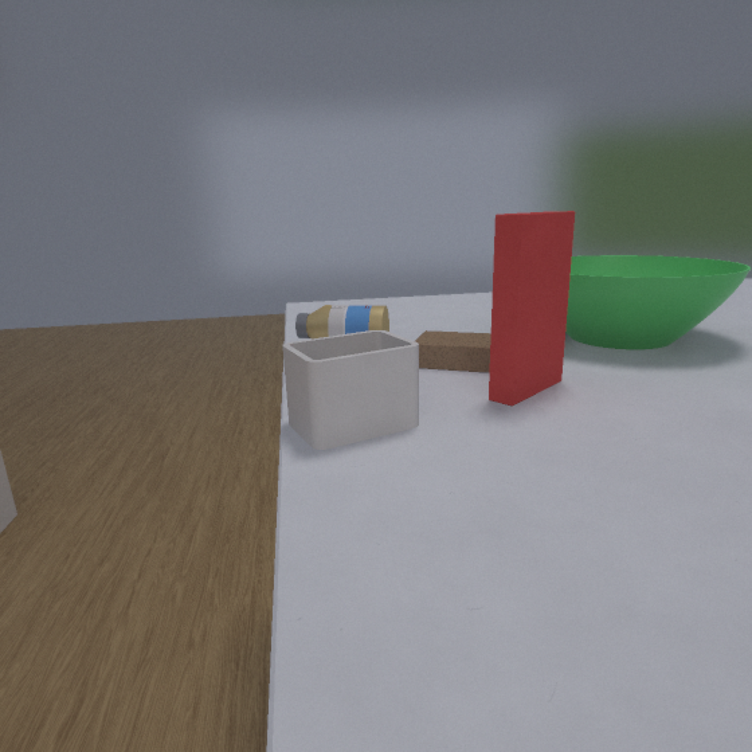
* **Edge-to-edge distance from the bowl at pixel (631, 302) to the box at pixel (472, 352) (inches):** 3.0 in
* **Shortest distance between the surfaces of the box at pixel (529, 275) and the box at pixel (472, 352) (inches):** 1.5 in
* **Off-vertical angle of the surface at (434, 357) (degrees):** 0 deg
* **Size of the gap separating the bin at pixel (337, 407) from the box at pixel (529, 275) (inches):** 3.0 in
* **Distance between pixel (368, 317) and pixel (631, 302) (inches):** 10.7 in
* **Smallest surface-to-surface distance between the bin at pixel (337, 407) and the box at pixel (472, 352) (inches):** 4.1 in
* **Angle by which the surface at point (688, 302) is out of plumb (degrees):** 32 deg
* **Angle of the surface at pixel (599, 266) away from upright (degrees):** 25 deg
